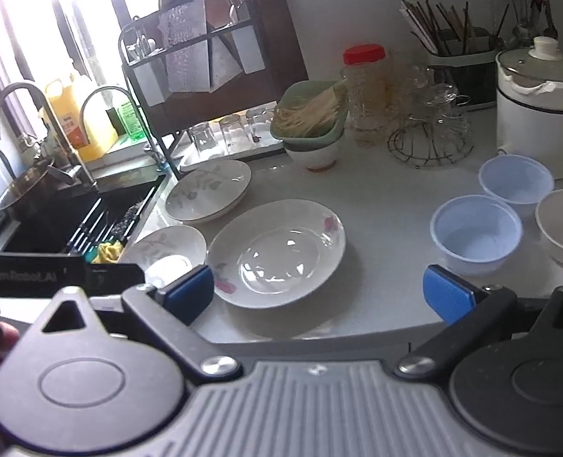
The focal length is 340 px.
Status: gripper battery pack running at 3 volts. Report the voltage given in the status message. 3 volts.
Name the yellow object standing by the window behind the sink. A plastic bottle.
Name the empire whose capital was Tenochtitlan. Tenochtitlan was the capital of the Aztec Empire.
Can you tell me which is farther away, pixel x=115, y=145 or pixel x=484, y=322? pixel x=115, y=145
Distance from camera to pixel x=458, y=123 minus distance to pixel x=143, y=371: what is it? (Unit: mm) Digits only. 419
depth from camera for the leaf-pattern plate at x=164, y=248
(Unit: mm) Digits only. 564
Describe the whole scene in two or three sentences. A gripper is held over a kitchen counter set with pale plates and bowls. A dark sink is on the left near a window, with a dark rack beside it. Glasses, a jar, a container of utensils and a white pot stand toward the back.
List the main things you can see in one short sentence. I can see plates, bowls, drinking glasses, a jar, a green basket, a sink with faucets, a white pot and a gripper.
